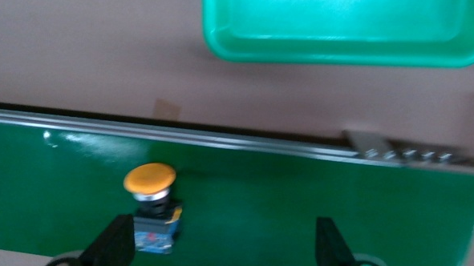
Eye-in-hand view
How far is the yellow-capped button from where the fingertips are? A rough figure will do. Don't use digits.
one hundred twenty-four millimetres

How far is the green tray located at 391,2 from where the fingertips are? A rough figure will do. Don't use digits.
two hundred forty-three millimetres

